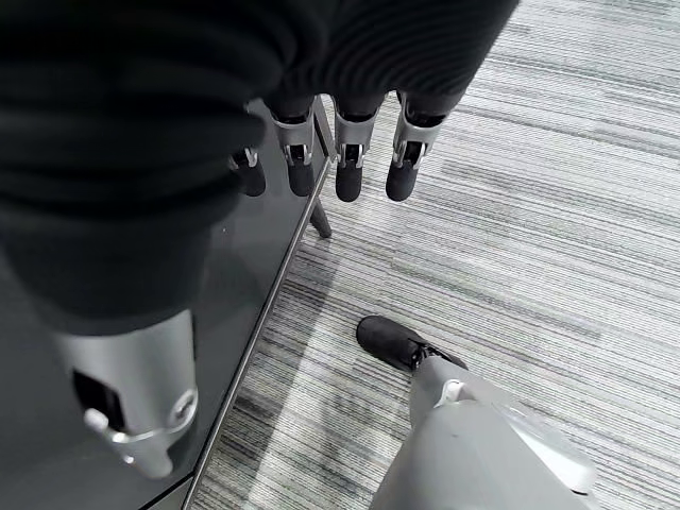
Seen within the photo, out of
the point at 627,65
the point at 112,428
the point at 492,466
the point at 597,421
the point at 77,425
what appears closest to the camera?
the point at 112,428

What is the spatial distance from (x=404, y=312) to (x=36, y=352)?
0.502 m

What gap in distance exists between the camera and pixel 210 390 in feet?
1.005

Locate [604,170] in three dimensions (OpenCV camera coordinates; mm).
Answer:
(467, -165, 561)

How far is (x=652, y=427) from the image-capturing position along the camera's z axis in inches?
18.51

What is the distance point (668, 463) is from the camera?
1.499 feet

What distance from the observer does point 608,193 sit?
552 millimetres

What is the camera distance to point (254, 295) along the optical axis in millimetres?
327

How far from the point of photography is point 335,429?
54.6cm

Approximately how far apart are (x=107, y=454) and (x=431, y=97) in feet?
0.827

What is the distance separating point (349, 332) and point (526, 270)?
12.12 inches

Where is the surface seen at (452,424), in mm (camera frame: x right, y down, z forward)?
(71, 86, 186)

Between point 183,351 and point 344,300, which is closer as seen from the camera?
point 183,351

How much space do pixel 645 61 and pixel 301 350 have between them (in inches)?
31.42

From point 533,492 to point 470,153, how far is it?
58.8 cm

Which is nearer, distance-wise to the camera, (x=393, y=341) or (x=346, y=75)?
(x=346, y=75)

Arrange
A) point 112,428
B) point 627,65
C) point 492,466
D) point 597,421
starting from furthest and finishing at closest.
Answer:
1. point 627,65
2. point 597,421
3. point 492,466
4. point 112,428

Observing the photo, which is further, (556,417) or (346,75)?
(556,417)

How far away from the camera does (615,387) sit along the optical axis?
490 millimetres

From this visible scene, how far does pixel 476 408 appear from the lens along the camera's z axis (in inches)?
8.63

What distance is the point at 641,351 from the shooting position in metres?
0.494

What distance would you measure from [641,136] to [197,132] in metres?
0.781

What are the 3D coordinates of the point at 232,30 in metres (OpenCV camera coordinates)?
(-0.012, -0.031, 0.043)
